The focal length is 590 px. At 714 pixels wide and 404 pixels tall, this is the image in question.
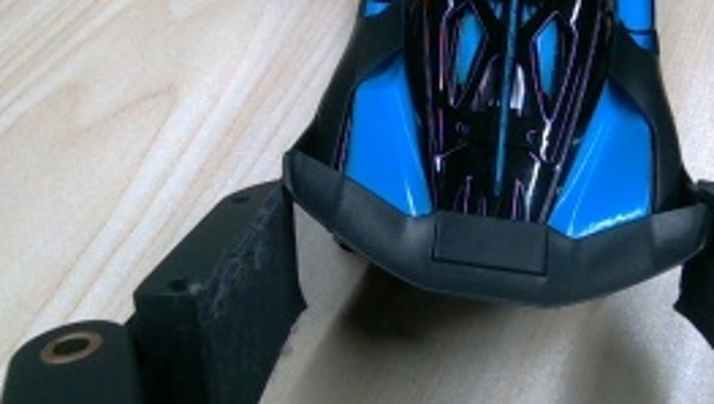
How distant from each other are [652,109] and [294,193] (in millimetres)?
54

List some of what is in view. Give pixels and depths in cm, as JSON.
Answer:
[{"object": "blue toy car", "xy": [511, 74], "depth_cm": 8.3}]

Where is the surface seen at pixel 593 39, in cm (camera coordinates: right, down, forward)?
(3.6, -2.5, 8.4)

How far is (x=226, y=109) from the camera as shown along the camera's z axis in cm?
14.4

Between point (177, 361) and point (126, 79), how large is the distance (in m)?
0.101

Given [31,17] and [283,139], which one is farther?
[31,17]

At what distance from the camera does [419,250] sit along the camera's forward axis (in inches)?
3.02

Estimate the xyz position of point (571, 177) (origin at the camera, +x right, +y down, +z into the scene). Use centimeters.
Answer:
(2.9, -0.3, 7.8)

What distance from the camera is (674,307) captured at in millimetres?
112

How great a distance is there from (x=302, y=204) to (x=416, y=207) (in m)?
0.018

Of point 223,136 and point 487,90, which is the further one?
point 223,136

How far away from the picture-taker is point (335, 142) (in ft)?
0.287

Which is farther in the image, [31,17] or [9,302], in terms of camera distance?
[31,17]

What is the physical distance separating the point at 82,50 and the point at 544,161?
12.6 cm

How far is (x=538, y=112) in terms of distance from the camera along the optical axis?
0.266 ft

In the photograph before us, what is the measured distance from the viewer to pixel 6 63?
0.512 ft

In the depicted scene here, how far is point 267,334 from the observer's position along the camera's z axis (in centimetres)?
8.6

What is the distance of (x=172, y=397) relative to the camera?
0.071 meters
